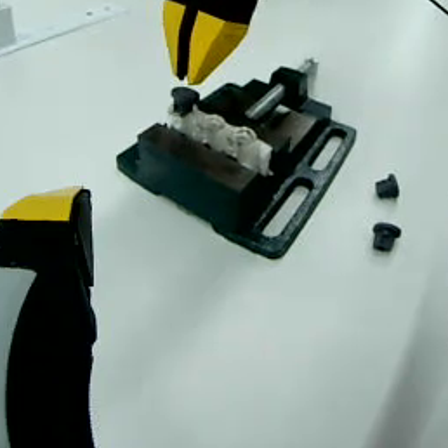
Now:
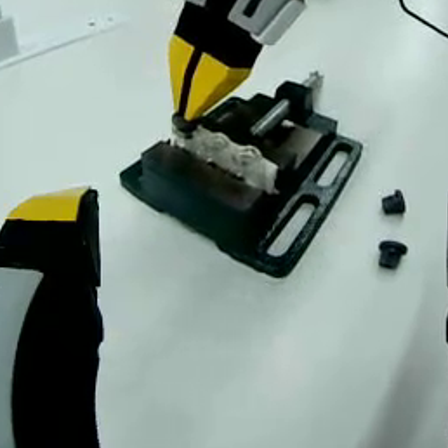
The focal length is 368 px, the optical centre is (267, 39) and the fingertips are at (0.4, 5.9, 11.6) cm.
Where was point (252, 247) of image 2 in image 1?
[247, 228]
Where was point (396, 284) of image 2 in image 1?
[391, 267]
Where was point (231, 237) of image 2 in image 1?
[226, 218]
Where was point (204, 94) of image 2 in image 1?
[202, 53]
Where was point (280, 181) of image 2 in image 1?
[274, 163]
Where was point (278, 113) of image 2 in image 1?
[273, 98]
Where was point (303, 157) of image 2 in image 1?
[297, 140]
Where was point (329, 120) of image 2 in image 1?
[323, 106]
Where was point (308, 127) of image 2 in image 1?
[302, 112]
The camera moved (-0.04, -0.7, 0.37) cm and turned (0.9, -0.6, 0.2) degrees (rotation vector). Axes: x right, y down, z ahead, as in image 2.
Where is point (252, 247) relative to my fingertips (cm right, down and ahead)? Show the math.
In image 1: (247, 228)
Lens distortion: too large to triangulate
Depth by eye ≈ 19.3 cm
Right of the camera ≈ -0.9 cm
Down from the camera ≈ 12.4 cm
From the fingertips = (right, down, depth) - fingertips = (-0.9, 12.4, 19.3) - (0.4, 5.9, 11.6) = (-1.3, 6.5, 7.7) cm
Would closing now pinch that exact spot? no
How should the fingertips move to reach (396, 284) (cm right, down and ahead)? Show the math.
In image 1: (391, 267)
Lens distortion: too large to triangulate
Depth by eye ≈ 17.6 cm
Right of the camera ≈ 7.8 cm
Down from the camera ≈ 14.8 cm
From the fingertips = (right, down, depth) - fingertips = (7.8, 14.8, 17.6) - (0.4, 5.9, 11.6) = (7.4, 8.9, 6.0) cm
Would closing now pinch that exact spot? no
